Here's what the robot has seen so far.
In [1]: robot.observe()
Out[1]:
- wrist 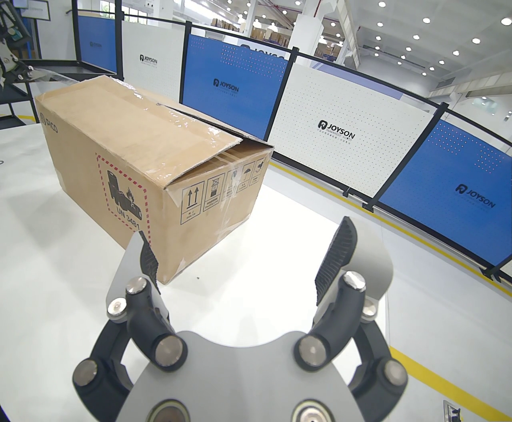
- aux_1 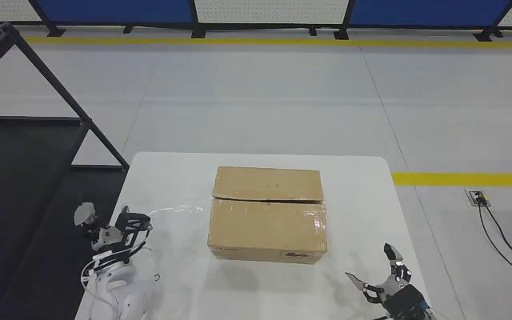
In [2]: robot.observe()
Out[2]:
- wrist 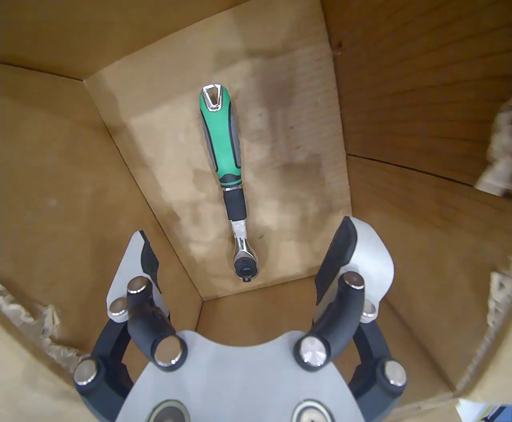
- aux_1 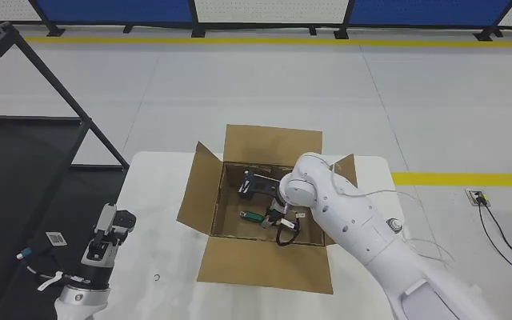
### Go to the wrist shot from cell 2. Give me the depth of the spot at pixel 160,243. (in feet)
0.8ft.

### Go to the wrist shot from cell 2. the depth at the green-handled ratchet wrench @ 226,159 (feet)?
0.6ft.

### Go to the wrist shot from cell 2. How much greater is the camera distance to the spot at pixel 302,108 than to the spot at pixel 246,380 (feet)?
0.4ft.

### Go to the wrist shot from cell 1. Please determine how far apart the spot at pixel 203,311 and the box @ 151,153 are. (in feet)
0.7ft.

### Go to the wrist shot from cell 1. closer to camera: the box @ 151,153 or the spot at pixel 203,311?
The box @ 151,153.

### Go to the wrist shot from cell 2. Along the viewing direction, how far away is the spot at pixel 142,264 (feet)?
0.3ft.

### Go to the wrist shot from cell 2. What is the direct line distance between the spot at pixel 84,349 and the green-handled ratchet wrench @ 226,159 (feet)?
0.6ft.

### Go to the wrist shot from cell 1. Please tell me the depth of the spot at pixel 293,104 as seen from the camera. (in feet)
7.2ft.

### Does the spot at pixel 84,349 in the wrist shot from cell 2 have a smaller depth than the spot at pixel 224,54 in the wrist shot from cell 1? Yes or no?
Yes.

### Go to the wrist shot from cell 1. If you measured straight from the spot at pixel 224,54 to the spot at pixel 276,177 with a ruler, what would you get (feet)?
5.5ft.

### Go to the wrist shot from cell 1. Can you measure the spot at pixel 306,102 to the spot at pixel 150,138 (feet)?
7.8ft.

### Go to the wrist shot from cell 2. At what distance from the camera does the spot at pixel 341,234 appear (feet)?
0.3ft.

